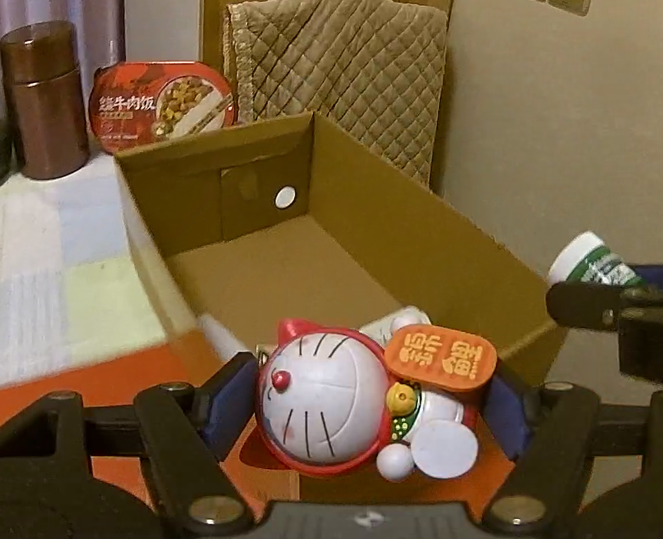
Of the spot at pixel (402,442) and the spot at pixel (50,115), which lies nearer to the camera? The spot at pixel (402,442) is nearer.
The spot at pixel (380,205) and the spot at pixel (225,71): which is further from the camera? The spot at pixel (225,71).
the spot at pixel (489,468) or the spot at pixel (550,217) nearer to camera Closer: the spot at pixel (489,468)
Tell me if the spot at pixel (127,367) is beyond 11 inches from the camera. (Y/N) Y.
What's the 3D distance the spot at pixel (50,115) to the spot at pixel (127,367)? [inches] Around 14.6 inches.
